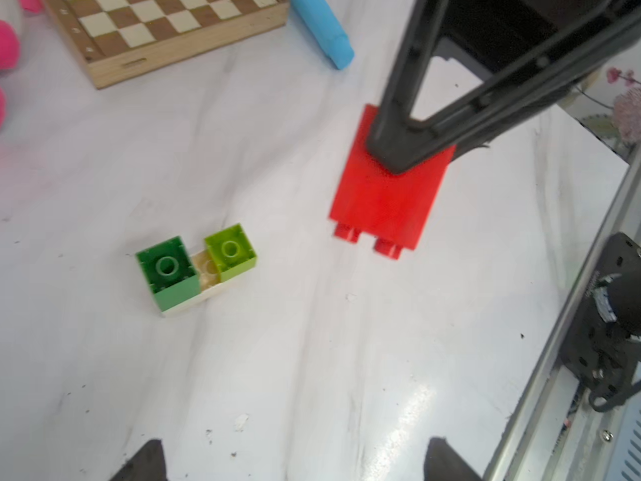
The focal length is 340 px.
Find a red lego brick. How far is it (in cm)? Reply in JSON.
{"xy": [383, 202], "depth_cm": 10.7}
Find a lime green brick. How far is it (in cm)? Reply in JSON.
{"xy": [229, 248], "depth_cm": 25.9}
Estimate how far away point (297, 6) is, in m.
0.407
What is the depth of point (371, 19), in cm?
46.2
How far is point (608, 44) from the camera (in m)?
0.082
